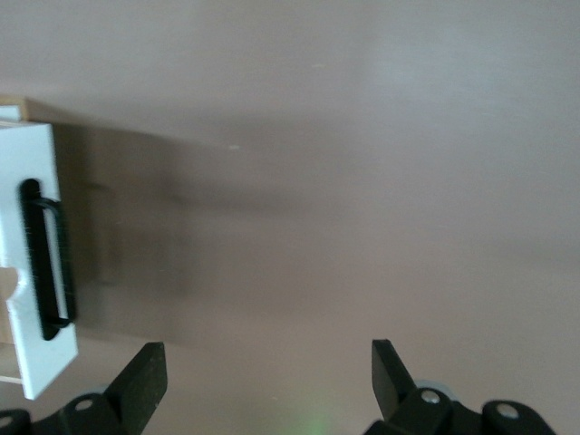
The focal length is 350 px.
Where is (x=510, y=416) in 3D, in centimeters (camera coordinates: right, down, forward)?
(5.8, 5.2, 9.2)

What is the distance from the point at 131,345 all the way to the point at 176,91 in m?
0.45

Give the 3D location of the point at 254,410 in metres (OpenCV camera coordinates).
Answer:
(-0.069, 0.348, 0.635)

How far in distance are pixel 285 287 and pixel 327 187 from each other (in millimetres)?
172

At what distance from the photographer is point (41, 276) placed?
0.41 metres

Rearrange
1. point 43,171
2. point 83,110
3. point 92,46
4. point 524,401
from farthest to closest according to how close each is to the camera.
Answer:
point 524,401, point 83,110, point 92,46, point 43,171

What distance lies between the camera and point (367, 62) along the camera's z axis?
42.5cm

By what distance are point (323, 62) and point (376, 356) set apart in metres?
0.38

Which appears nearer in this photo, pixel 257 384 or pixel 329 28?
pixel 329 28

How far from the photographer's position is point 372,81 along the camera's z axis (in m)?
0.43

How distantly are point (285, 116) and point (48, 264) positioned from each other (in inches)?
13.39

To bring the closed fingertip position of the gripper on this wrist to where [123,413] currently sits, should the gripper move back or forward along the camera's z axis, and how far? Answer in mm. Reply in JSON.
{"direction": "back", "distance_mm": 51}

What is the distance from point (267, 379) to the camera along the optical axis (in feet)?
1.99

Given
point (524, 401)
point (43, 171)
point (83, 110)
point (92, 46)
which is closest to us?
point (43, 171)

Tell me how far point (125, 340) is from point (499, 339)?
24.43 inches

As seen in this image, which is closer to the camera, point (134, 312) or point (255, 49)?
point (255, 49)

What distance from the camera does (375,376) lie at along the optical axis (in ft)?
0.46

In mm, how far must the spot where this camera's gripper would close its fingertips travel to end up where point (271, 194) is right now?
347

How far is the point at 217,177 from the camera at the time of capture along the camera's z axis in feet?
1.65

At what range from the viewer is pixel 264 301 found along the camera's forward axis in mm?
557

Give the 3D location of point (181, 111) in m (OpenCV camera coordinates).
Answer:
(-0.151, -0.148, 0.479)

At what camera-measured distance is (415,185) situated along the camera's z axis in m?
0.46

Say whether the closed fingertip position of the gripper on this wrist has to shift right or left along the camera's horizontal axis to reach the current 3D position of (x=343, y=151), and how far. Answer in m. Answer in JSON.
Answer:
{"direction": "right", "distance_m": 0.078}

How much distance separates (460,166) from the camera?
0.45 m

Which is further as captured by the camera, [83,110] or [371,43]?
[83,110]

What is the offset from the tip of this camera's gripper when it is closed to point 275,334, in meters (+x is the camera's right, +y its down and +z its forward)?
(-0.017, 0.130, 0.410)

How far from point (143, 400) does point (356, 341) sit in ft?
1.55
